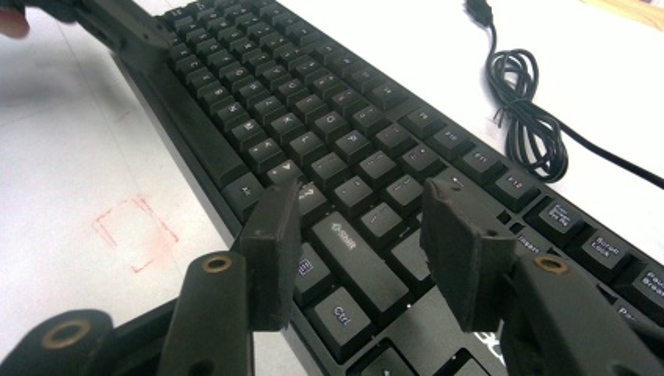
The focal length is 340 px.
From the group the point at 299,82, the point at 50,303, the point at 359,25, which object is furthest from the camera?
the point at 359,25

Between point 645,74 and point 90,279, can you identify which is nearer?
point 90,279

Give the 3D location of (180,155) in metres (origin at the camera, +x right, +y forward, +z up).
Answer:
(-0.081, 0.184, 0.017)

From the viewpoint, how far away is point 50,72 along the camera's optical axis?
25.3cm

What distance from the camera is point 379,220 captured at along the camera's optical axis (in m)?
0.145

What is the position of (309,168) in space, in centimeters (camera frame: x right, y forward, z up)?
(-1.1, 16.6, 0.9)

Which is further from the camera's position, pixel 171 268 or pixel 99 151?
pixel 99 151

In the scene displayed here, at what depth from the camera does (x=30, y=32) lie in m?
0.288

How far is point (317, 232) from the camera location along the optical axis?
0.470ft

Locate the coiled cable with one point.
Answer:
(523, 110)

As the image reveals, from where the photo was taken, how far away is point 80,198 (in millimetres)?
183

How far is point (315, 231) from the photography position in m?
0.144

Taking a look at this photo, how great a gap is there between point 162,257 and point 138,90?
0.121 m

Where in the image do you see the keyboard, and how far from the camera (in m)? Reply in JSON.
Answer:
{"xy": [329, 132], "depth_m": 0.177}

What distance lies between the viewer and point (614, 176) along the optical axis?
185 millimetres

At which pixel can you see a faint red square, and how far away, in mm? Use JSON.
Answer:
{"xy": [135, 227], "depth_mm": 171}

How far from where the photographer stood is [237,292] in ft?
0.198

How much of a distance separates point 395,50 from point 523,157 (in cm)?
12.8

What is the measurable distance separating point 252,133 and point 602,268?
0.165m

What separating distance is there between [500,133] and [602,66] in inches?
4.73
